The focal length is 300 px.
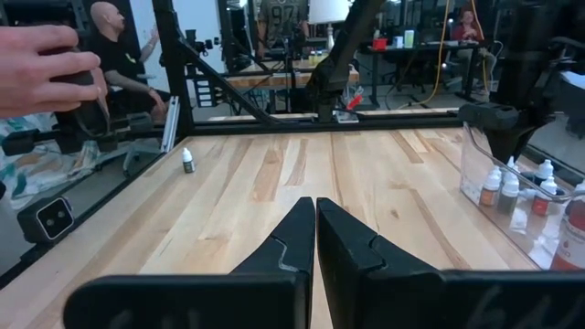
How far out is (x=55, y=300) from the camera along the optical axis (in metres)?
0.304

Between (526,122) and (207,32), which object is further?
(207,32)

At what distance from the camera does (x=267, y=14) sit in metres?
2.462

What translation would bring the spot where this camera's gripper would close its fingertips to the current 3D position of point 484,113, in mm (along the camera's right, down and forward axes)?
(212, -78, 236)

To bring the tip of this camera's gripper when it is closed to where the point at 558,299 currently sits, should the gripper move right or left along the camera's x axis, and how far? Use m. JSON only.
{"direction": "right", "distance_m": 0.023}

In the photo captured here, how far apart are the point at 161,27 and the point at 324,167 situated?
49.7cm

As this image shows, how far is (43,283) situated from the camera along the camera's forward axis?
327 mm

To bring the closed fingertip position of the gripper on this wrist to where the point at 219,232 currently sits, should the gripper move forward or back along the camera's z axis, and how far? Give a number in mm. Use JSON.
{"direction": "forward", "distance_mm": 288}

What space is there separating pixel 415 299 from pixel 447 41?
380.3cm

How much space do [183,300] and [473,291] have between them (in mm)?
35

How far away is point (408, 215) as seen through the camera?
40.6 centimetres

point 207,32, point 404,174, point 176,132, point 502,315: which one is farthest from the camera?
point 207,32

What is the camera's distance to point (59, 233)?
1.296ft

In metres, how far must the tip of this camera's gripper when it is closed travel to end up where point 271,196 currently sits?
0.371

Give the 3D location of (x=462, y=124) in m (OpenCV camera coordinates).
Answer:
(0.410, -0.097, 0.722)

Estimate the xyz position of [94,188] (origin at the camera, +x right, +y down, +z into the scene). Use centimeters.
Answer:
(-35.1, 4.2, 53.4)

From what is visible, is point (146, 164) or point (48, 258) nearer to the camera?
point (48, 258)

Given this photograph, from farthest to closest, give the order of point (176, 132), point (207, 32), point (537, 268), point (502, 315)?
1. point (207, 32)
2. point (176, 132)
3. point (537, 268)
4. point (502, 315)

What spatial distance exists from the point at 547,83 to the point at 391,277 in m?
0.412

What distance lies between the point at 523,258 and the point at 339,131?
486mm

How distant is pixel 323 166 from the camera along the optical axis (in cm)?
56.5

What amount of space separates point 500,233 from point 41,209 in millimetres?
568

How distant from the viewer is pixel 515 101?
0.362 m

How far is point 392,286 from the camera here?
0.051 metres

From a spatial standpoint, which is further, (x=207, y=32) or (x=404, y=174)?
(x=207, y=32)

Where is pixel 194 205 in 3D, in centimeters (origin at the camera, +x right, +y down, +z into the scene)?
(-14.9, 6.2, 46.4)

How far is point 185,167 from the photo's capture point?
1.886 feet
